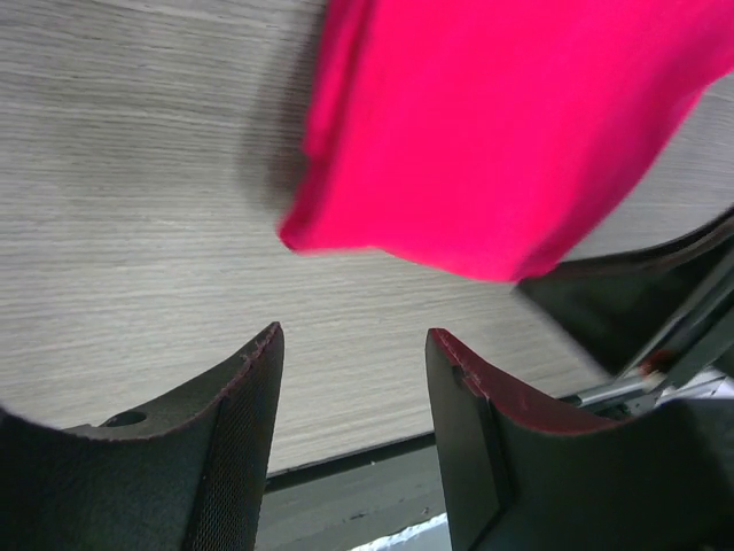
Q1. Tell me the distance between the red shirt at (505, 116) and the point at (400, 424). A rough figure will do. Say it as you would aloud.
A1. twenty-three centimetres

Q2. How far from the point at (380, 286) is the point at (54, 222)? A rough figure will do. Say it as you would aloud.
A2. sixteen centimetres

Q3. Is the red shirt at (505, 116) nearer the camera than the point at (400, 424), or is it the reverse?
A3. the red shirt at (505, 116)

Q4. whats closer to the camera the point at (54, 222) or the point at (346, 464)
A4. the point at (54, 222)

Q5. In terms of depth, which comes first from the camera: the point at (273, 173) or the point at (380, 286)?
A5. the point at (273, 173)

